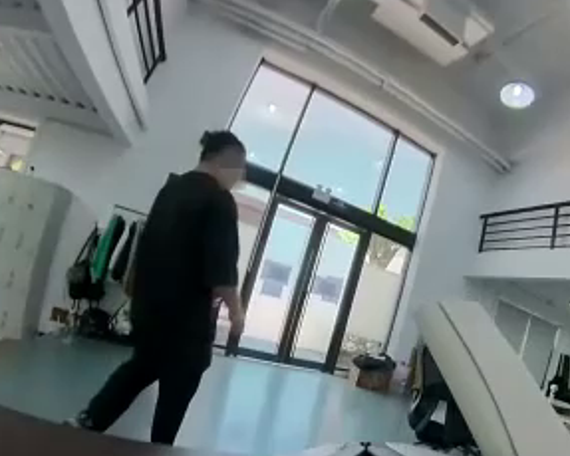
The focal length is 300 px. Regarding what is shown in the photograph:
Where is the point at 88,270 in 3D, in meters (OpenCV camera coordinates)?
(-1.974, 0.347, 2.870)

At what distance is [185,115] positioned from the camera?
3400 millimetres

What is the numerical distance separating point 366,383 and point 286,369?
102.6cm

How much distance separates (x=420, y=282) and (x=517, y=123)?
10.185ft

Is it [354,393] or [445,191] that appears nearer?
[354,393]

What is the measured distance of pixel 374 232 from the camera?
3976 millimetres

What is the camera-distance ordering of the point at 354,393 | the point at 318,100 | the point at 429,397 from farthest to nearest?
the point at 318,100 > the point at 354,393 > the point at 429,397

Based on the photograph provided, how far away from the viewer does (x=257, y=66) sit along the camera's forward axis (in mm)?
3686

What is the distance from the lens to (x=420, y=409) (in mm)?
1668

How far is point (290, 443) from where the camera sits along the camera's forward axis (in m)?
1.64

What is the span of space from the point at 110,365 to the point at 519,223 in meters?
5.07

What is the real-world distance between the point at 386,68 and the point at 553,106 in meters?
2.57

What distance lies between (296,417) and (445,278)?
3.00 meters

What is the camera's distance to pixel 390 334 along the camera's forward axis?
3819 millimetres

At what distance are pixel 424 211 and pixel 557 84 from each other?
2.73m

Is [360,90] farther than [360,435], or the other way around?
[360,90]

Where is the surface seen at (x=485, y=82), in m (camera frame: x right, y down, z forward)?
(2.759, -2.308, 3.659)

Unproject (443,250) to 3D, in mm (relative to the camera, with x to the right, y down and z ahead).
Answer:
(2270, 271, 3906)

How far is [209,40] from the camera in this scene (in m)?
3.54

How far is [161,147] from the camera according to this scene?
330.6 cm

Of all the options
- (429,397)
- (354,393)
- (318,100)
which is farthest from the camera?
(318,100)

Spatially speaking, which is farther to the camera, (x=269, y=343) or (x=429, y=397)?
(x=269, y=343)

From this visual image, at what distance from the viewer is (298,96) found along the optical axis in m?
3.94
